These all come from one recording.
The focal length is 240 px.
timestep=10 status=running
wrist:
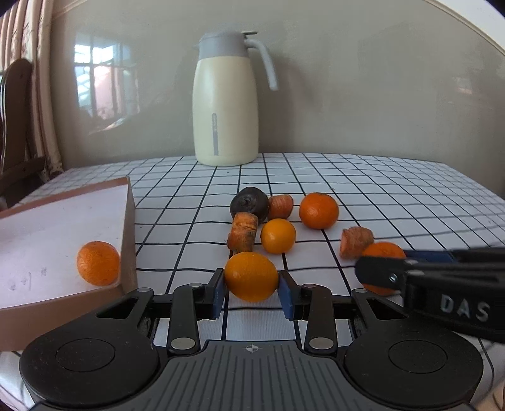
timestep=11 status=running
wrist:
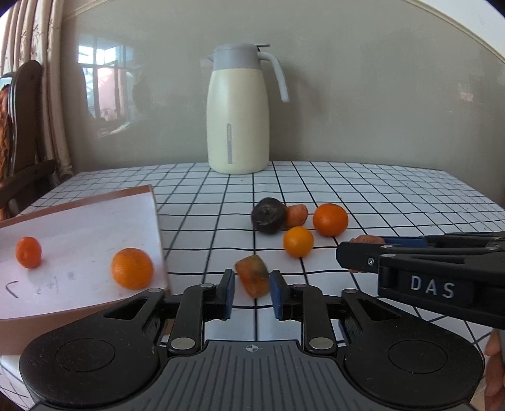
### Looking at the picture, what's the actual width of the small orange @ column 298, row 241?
About 32 mm across.

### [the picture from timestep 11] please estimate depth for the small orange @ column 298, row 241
The small orange @ column 298, row 241 sits about 226 mm away.

